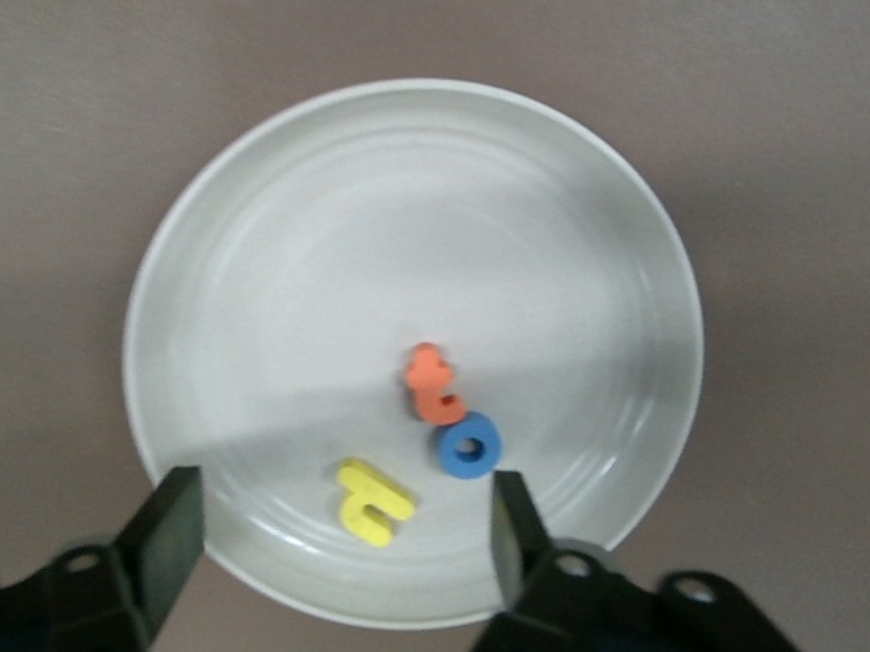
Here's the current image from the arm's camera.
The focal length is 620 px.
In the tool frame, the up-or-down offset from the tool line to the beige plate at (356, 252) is 59 millimeters up.
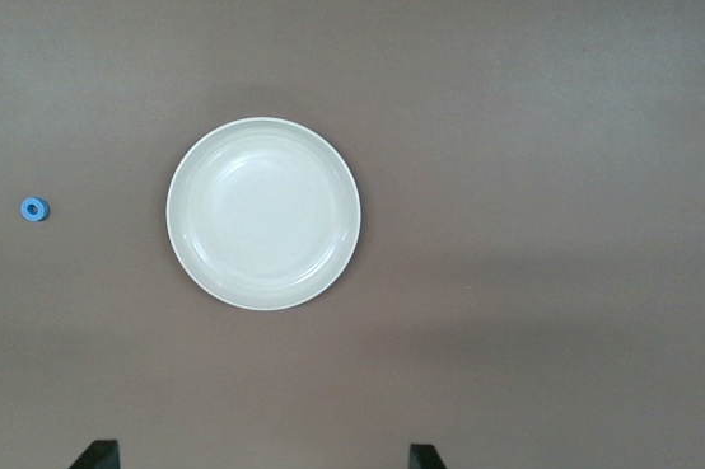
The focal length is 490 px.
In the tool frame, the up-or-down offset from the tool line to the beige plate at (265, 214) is 82 millimeters up.
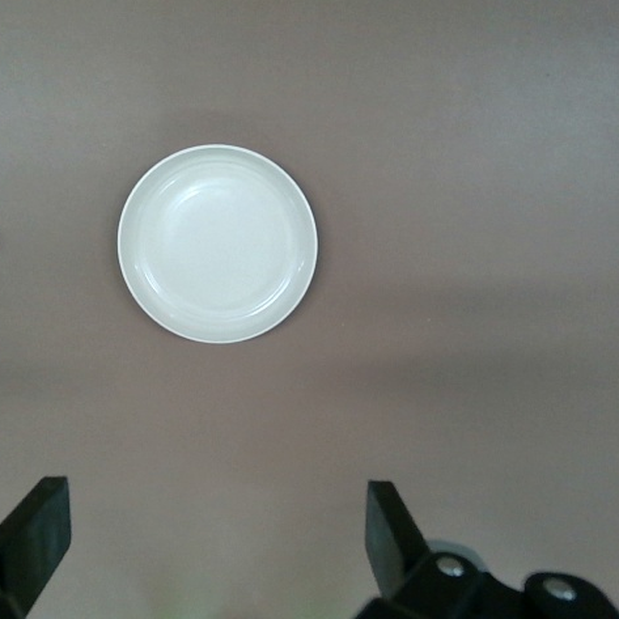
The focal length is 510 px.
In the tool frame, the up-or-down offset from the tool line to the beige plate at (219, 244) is 82 millimeters up.
